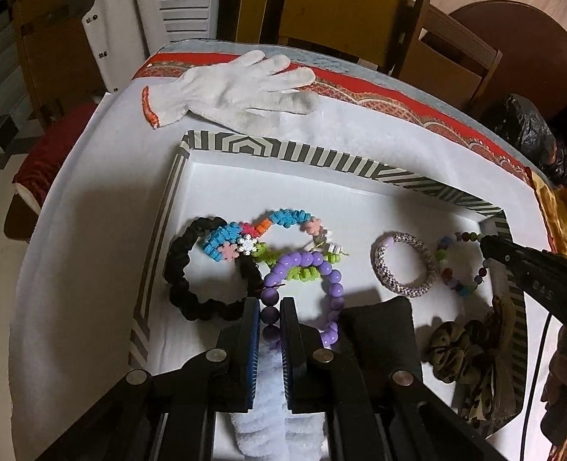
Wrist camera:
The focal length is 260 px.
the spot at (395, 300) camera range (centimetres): 15.3
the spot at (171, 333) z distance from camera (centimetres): 13.9
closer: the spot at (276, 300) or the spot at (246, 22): spot at (276, 300)
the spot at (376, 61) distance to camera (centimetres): 64.9
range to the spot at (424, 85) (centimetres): 63.5
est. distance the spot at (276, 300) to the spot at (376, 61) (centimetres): 82.9
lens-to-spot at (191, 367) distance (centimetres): 6.5
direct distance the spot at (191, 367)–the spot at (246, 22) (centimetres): 90.1
